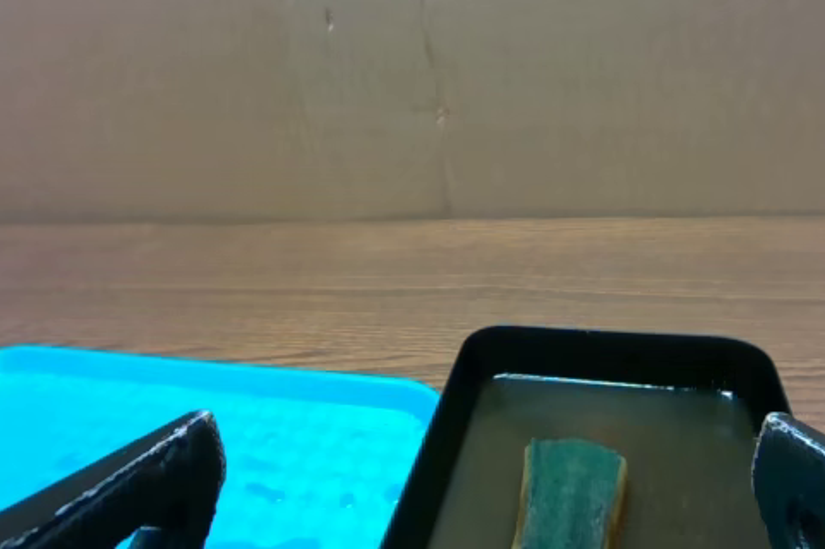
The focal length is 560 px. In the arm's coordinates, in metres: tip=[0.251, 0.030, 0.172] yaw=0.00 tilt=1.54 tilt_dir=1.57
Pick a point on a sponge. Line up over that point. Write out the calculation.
Sponge: at (572, 489)
Spot straight below the gripper: below the image
Error right in the image: about 0.029 m
Error up in the image: about 0.115 m
Image right, in the arm's axes = (cos(yaw), sin(yaw)) = (cos(0.00), sin(0.00)) = (1.000, 0.000)
Image up, in the arm's axes = (-sin(yaw), cos(yaw)) = (0.000, 1.000)
Move = error right * image right + error up * image up = 0.029 * (1.000, 0.000) + 0.115 * (0.000, 1.000) = (0.029, 0.115) m
New position = tip + move = (0.251, 0.030) + (0.029, 0.115) = (0.280, 0.145) m
Length of the move = sqrt(0.029^2 + 0.115^2) = 0.119 m
Lined up already (within 0.02 m)? 0.119 >= 0.02, so no
